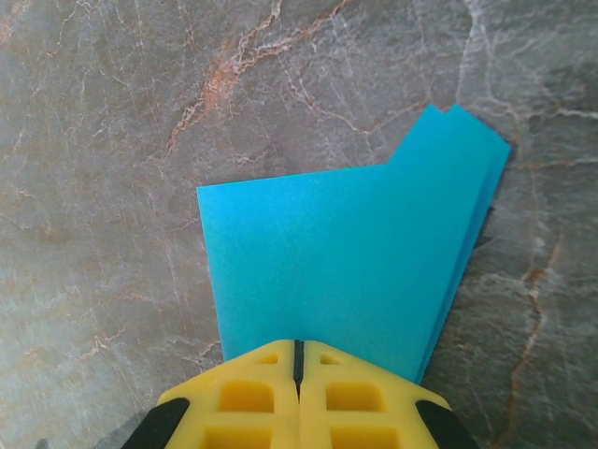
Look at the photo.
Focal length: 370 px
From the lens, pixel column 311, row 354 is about 8.1 centimeters away.
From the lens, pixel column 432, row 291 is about 7.0 centimeters away.
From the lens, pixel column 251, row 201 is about 9.5 centimeters away.
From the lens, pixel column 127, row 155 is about 13.1 centimeters away.
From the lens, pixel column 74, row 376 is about 21.4 centimeters away.
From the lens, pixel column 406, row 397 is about 6.5 centimeters away.
